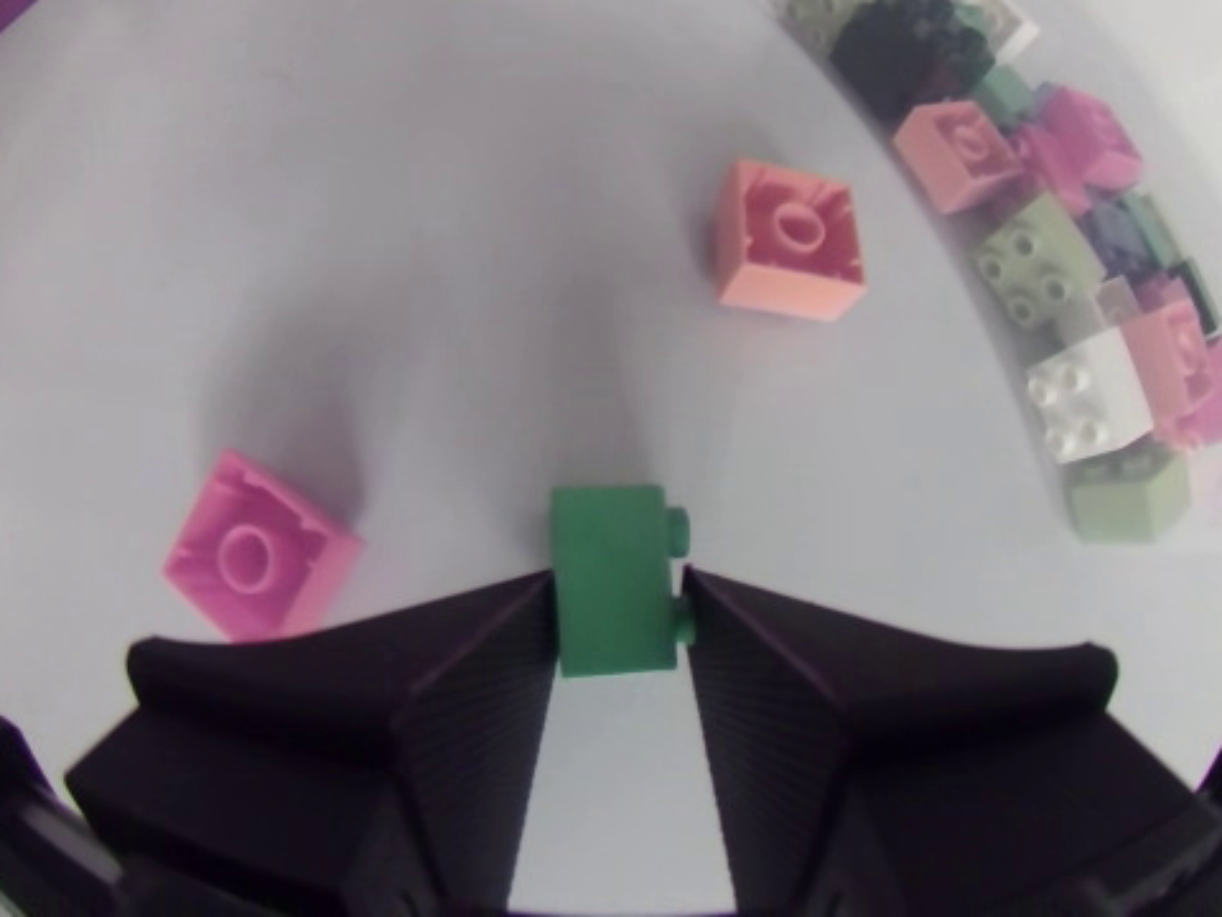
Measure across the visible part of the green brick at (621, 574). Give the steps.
Actual span: about 3.2 cm
Endpoints: (617, 487), (626, 670)
Apparent span = sqrt((626 - 617)^2 + (670 - 487)^2) = 183 px
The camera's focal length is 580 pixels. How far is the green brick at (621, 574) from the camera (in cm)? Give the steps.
Depth = focal length * actual span / apparent span = 580 * 3.2 / 183 = 10.1 cm
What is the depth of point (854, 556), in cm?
13.0
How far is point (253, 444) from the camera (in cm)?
11.6
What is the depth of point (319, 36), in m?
0.149
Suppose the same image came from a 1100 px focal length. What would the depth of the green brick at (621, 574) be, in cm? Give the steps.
Depth = focal length * actual span / apparent span = 1100 * 3.2 / 183 = 19.2 cm
